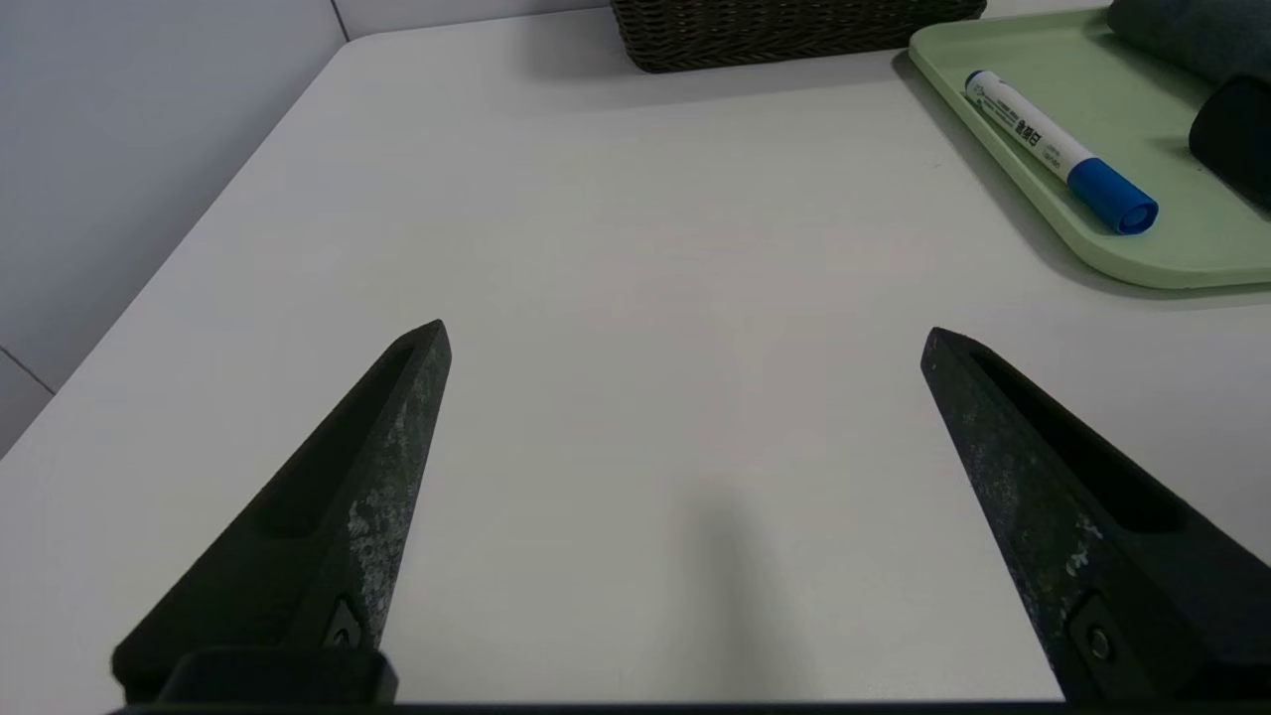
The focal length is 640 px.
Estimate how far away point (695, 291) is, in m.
0.269
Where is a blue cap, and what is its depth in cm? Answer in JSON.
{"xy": [1123, 207], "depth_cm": 25.8}
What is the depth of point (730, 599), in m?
0.176
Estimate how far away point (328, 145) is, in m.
0.410
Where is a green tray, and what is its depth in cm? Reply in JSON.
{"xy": [1114, 95], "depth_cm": 34.5}
